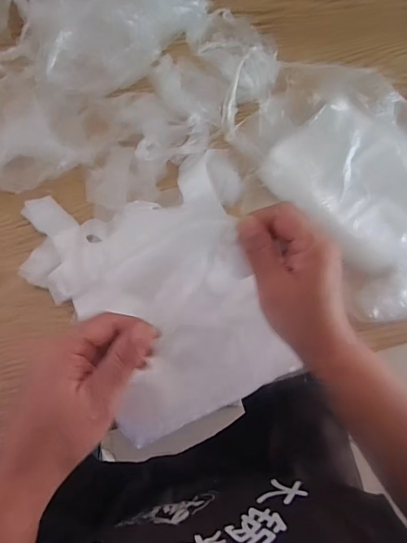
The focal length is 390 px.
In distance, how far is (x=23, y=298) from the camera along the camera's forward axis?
0.367m

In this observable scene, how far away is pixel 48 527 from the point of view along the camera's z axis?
0.456 m

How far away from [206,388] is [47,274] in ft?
0.580

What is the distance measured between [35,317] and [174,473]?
327mm

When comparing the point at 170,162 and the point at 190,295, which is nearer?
the point at 190,295

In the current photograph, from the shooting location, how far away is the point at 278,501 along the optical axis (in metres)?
0.257

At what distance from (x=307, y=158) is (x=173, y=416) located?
286 mm

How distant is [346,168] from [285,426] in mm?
352

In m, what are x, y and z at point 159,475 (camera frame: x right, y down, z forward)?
(-0.062, 0.284, 0.542)

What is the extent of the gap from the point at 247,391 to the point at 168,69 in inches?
13.61

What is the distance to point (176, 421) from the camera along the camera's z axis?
31.4 centimetres

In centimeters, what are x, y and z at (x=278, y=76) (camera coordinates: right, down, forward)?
(8.0, -20.9, 41.7)

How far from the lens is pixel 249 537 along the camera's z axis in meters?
0.238

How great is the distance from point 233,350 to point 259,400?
0.884 ft

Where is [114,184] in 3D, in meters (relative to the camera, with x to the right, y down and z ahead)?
(-0.085, -0.084, 0.372)

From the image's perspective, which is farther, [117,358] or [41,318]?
[41,318]

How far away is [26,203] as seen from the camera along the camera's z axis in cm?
38.8

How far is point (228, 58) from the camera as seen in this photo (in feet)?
1.378

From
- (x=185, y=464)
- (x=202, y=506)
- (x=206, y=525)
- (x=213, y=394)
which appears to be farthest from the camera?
(x=185, y=464)

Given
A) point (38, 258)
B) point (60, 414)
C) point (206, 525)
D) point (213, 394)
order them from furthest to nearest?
1. point (38, 258)
2. point (213, 394)
3. point (206, 525)
4. point (60, 414)

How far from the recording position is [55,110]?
0.415 meters

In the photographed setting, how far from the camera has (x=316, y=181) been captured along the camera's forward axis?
0.399 m

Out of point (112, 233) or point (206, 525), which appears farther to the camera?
point (112, 233)
